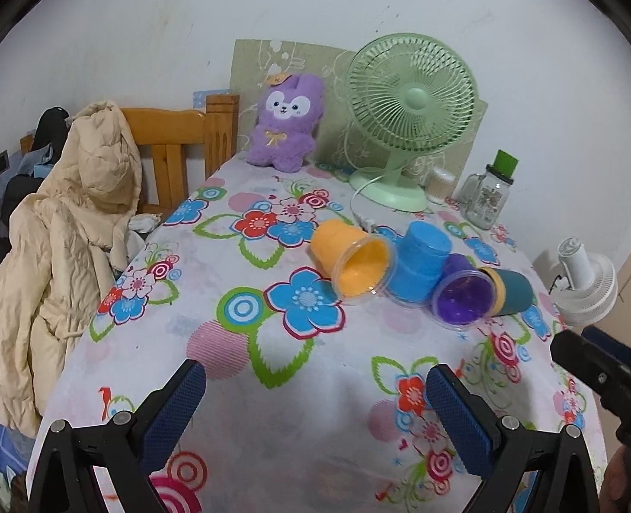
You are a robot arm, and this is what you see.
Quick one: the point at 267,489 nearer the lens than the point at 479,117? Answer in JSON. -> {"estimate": true}
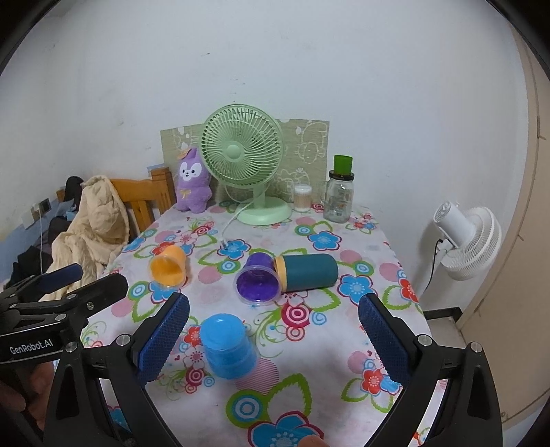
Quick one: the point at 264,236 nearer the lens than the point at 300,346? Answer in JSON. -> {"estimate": false}
